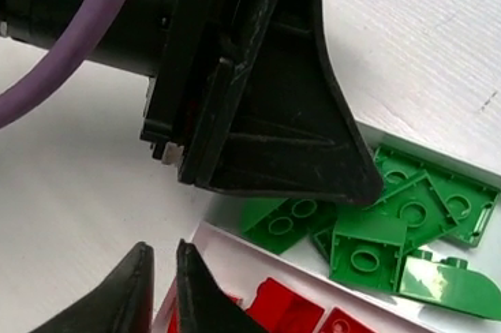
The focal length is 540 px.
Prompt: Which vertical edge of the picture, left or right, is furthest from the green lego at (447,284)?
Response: left

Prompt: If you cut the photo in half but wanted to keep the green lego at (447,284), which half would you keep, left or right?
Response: right

